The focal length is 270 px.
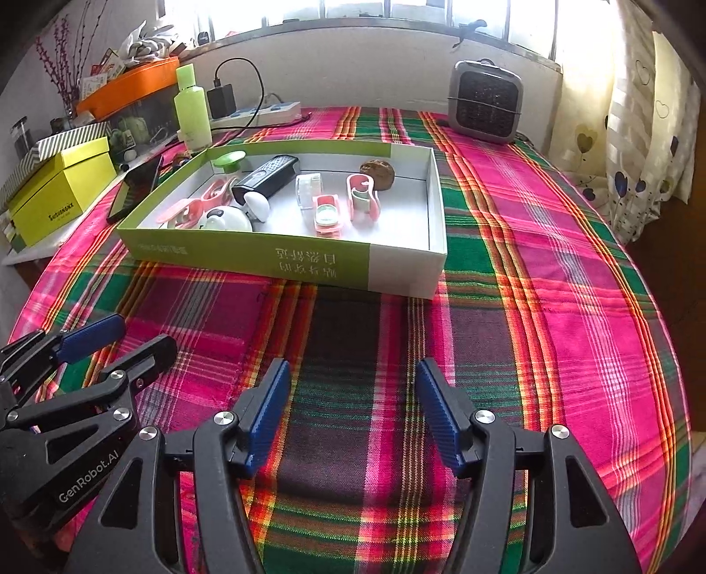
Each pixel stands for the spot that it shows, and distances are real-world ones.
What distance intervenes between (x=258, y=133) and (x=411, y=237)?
0.340 metres

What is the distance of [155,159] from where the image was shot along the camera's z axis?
315mm

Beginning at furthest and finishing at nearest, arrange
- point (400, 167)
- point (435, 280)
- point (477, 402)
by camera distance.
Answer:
1. point (400, 167)
2. point (435, 280)
3. point (477, 402)

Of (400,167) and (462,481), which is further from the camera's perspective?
(400,167)

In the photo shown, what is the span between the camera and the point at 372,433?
0.108 metres

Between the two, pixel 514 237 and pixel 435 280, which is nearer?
pixel 435 280

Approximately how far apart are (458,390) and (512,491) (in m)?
0.046

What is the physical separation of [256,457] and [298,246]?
0.102 meters

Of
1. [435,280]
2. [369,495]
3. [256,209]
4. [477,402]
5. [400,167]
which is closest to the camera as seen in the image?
[369,495]

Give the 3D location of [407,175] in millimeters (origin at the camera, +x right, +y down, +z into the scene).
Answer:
(54, -115, 237)

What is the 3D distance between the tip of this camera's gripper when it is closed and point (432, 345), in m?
0.043

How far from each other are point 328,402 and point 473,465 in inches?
2.88

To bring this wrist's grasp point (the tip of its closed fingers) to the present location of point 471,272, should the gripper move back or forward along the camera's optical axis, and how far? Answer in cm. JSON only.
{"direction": "forward", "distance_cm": 3.6}

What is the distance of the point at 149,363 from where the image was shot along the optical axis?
0.336 feet

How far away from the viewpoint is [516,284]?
159 mm

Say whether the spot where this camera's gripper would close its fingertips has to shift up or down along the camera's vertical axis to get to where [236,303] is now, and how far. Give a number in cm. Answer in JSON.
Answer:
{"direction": "up", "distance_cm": 3.2}

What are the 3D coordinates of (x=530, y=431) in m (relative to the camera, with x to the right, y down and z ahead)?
(0.058, 0.044, 0.066)

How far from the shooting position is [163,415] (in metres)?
0.108

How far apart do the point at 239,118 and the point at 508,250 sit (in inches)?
18.64

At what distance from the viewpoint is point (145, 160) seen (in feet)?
1.277

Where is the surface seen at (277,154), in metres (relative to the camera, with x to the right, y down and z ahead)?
(-0.074, -0.143, 0.240)

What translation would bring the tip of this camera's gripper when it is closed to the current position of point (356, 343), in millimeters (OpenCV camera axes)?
(2, -13, 8)

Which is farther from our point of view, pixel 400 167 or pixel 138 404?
pixel 400 167

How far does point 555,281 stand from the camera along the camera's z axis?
15.9cm

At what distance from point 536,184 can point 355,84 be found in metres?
0.463

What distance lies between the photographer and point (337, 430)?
0.359 ft

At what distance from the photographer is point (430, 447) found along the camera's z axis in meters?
0.103
